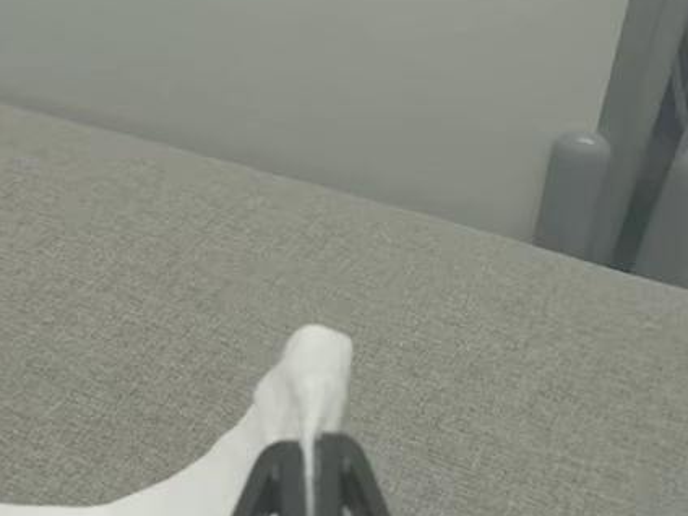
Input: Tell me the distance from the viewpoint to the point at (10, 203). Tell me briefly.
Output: The distance between the lens and the point at (10, 203) is 33.7 cm.
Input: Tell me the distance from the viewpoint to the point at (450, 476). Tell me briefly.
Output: The distance between the lens and the point at (450, 476) is 22.4 cm.
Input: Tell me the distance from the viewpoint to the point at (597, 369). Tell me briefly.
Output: The distance between the lens and the point at (597, 369) is 25.9 cm.
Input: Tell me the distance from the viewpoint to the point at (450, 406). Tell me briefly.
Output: The distance between the lens and the point at (450, 406) is 24.5 cm.
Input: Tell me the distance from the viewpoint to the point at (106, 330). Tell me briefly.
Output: The distance between the lens and the point at (106, 330) is 27.4 cm.
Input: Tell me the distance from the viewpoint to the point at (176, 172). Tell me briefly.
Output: The distance between the lens and the point at (176, 172) is 35.6 cm.
